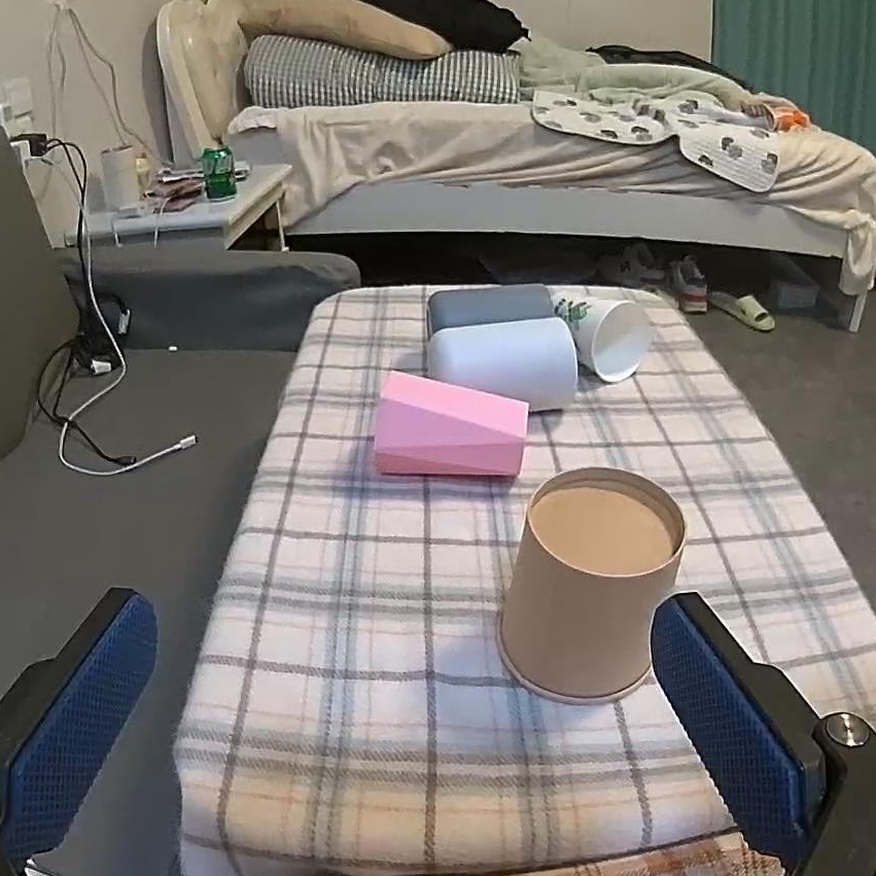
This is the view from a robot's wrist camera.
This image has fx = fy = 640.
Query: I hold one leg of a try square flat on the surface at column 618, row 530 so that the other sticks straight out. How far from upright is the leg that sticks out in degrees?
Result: Around 5°.
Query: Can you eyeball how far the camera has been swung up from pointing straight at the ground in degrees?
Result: Around 54°.
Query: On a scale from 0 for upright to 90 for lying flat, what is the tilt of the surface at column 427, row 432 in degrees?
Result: Around 25°.
